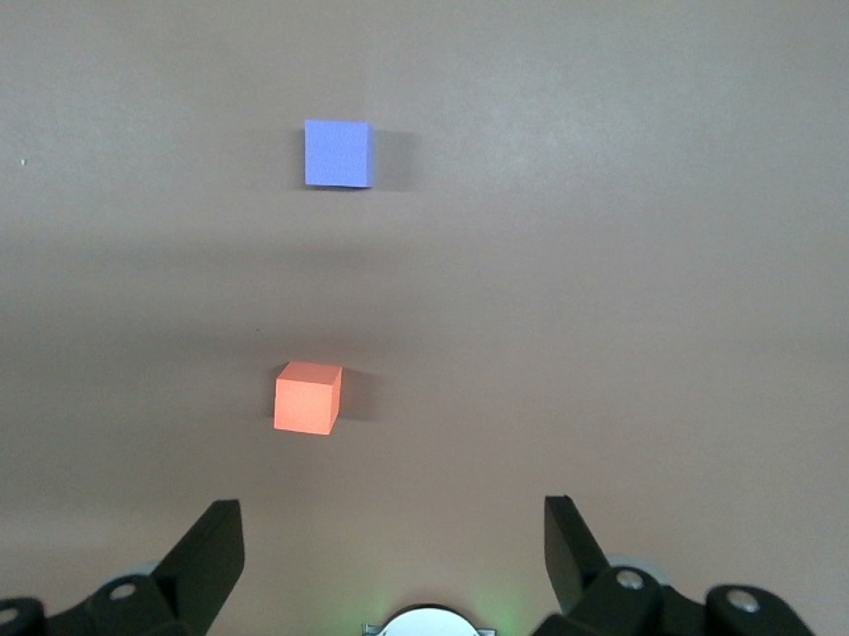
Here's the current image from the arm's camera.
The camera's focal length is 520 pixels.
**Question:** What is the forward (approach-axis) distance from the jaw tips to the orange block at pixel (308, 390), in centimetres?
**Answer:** 38.4 centimetres

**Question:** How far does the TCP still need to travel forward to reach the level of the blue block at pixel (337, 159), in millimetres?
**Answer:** 348 millimetres

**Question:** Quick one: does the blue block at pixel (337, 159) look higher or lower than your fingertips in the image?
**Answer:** higher

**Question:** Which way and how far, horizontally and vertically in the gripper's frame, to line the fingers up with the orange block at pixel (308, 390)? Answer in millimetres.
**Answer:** 114 millimetres left, 60 millimetres down

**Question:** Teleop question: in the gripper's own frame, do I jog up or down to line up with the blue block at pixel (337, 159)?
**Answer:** up

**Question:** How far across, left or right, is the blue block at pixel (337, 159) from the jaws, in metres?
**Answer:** 0.072 metres left

